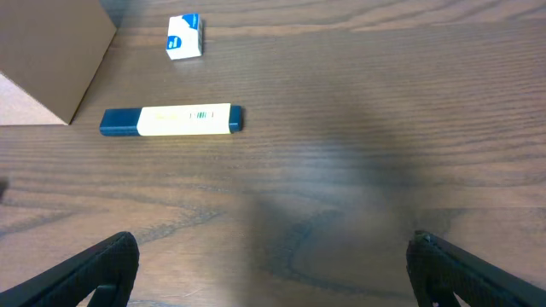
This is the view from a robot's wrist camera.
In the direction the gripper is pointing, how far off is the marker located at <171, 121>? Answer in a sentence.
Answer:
The gripper's remaining advance to be level with the marker located at <171, 121> is 13.9 centimeters.
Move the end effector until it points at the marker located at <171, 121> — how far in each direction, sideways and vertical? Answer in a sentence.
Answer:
For a straight-on approach to the marker located at <171, 121>, shift the end effector 8.0 centimeters to the left and 0.2 centimeters up.
